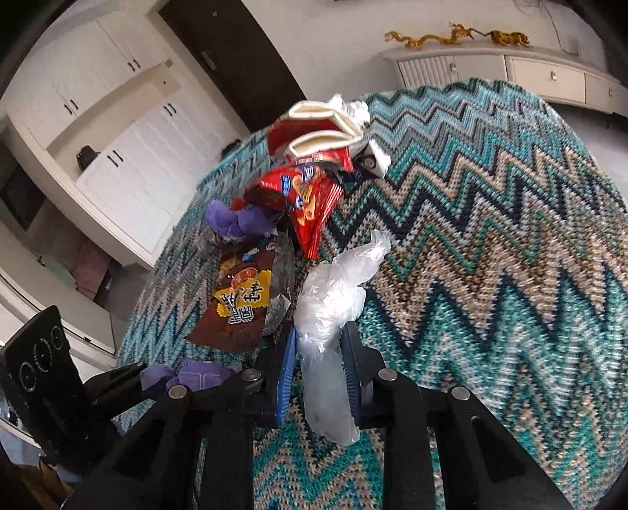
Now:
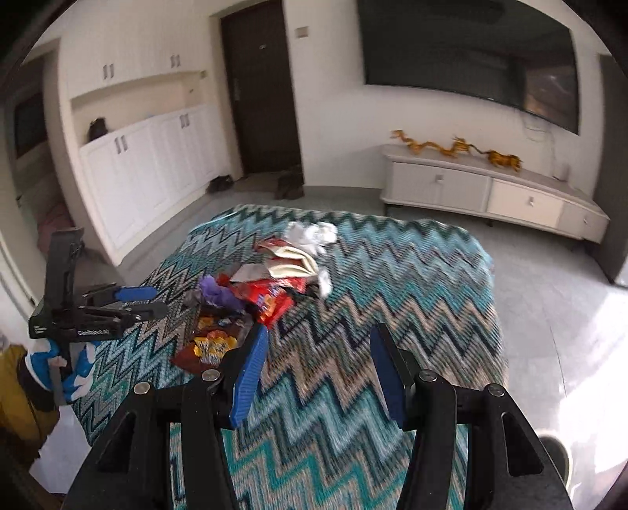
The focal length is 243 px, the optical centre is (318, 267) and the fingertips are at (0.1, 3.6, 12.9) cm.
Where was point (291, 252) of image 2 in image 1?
[313, 110]
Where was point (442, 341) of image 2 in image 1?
[566, 196]
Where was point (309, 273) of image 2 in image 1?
[350, 138]
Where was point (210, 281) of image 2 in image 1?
[219, 207]
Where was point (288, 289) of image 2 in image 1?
[327, 169]
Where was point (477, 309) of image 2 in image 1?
[580, 156]
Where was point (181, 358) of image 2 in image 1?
[204, 328]
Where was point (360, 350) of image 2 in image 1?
[471, 228]
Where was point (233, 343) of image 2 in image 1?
[268, 278]
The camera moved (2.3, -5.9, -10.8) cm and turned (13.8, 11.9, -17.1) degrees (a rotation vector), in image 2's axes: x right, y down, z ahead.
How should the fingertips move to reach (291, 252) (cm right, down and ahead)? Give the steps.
Same point in image 1: (313, 110)
Lens distortion: too large to triangulate
Depth ≈ 28.2 cm
Right of the camera = (x - centre x) × depth / focal length = (291 - 318) × 28.2 / 243 = -3.1 cm
Down from the camera = (y - centre y) × depth / focal length = (252 - 267) × 28.2 / 243 = -1.7 cm
Offset = (right, down, depth) - fingertips = (-3.1, -1.7, 28.2) - (0.1, 3.6, 12.9) = (-3.2, -5.3, 15.3) cm
Between the fingers? no
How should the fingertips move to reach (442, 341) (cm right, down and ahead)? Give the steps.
Same point in image 1: (566, 196)
Lens distortion: too large to triangulate
Depth ≈ 25.6 cm
Right of the camera ≈ 15.0 cm
Down from the camera ≈ 9.0 cm
Offset = (right, down, depth) - fingertips = (15.0, 9.0, 25.6) - (0.1, 3.6, 12.9) = (14.9, 5.4, 12.7) cm
Between the fingers? no
